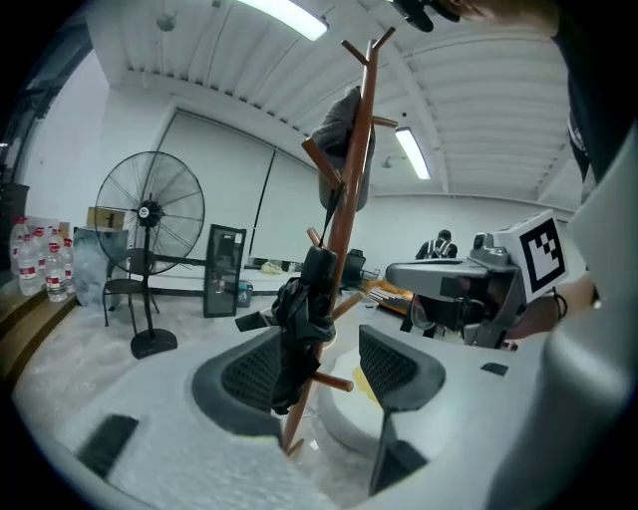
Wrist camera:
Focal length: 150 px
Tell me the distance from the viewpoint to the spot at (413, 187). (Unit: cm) Roughly 296.9 centimetres.
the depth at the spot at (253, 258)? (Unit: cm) Roughly 261.5 centimetres.
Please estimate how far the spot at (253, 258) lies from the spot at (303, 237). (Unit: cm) Roughly 107.0 centimetres.
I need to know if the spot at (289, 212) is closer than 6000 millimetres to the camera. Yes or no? Yes.
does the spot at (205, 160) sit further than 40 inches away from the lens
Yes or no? Yes.
